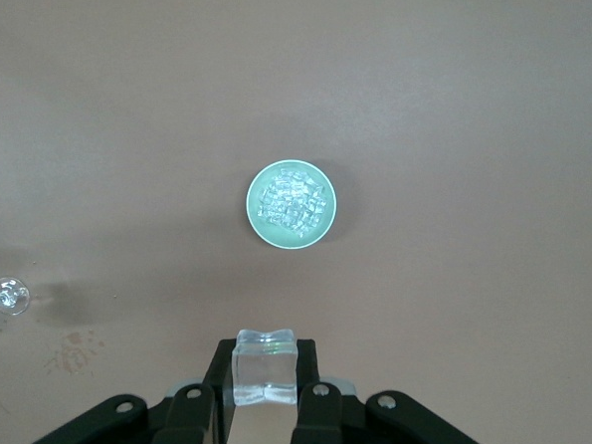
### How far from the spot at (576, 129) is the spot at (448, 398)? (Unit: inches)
19.1

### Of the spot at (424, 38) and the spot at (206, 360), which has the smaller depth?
spot at (424, 38)

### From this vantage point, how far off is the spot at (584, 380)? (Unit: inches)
25.8

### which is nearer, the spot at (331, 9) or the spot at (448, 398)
spot at (331, 9)

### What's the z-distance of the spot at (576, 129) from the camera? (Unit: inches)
23.1

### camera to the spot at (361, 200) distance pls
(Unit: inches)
24.3

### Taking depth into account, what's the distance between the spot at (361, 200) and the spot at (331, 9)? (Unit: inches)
11.5

